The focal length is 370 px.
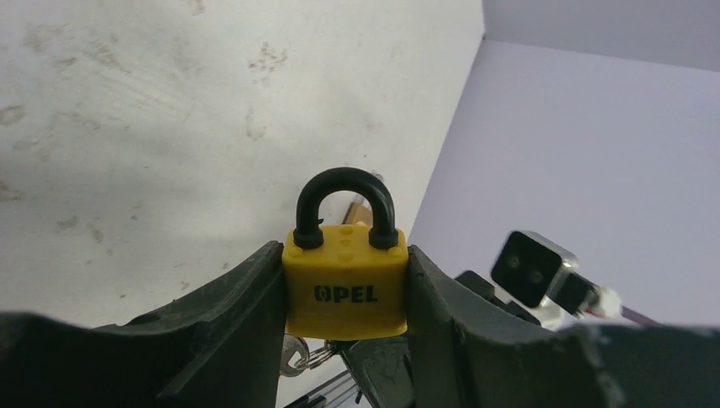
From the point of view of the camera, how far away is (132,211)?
208 mm

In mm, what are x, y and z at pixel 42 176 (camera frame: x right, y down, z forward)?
(-143, -15, 164)

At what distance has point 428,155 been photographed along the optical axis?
669 millimetres

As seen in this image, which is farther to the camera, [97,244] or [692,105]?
[692,105]

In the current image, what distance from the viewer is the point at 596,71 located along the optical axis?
71.0cm

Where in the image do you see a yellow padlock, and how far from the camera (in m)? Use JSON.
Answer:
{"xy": [344, 292], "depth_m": 0.124}

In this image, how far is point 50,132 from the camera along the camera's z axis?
16.1 cm

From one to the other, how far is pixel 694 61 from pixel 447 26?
1.505 feet

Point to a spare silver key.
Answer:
(291, 353)

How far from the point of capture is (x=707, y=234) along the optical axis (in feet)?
1.980

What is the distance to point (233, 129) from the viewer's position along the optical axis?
0.831 feet

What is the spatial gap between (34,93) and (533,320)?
0.934 feet

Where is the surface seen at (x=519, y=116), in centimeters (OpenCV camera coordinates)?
(33.1, -19.0, 75.0)

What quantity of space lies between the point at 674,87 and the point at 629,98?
69 mm

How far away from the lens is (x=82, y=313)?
0.201 m

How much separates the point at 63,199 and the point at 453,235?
0.675 metres

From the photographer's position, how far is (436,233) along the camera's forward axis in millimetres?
769

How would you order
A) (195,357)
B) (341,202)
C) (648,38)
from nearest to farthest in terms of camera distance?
1. (195,357)
2. (341,202)
3. (648,38)

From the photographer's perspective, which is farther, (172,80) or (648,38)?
(648,38)
